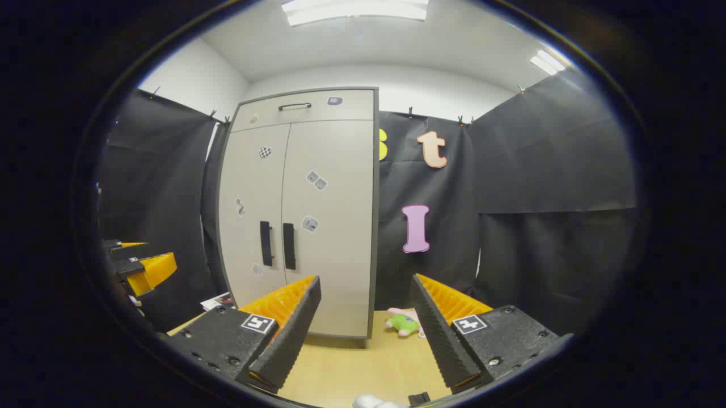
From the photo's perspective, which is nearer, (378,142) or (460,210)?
(378,142)

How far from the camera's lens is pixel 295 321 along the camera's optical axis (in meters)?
0.080

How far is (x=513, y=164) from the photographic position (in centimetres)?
70.9

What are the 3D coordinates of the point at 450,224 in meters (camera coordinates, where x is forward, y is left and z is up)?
(1.039, -0.536, -0.112)

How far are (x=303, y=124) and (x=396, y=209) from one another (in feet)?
2.372

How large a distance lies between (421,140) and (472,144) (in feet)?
1.307

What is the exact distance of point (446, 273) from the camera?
3.376 ft

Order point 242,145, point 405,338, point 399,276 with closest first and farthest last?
point 242,145 → point 405,338 → point 399,276

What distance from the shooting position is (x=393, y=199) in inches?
40.57

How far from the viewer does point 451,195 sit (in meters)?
1.059

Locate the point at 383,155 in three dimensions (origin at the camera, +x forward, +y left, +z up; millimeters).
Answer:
(1041, -115, 358)

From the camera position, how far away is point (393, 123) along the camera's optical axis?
1.074 metres

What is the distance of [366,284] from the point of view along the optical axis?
48.0 centimetres

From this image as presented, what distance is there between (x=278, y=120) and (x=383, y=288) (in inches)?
43.09

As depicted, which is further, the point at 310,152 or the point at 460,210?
the point at 460,210

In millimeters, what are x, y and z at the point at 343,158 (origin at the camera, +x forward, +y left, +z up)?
(477, 56, 155)

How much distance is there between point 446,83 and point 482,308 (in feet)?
6.058

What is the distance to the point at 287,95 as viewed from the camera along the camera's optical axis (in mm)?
486

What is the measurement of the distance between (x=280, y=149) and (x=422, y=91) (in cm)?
130.3

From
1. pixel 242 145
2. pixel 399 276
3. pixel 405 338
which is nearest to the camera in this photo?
pixel 242 145

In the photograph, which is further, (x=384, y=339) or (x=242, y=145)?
(x=384, y=339)

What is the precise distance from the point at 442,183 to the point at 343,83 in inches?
45.54

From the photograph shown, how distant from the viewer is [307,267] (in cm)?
47.7
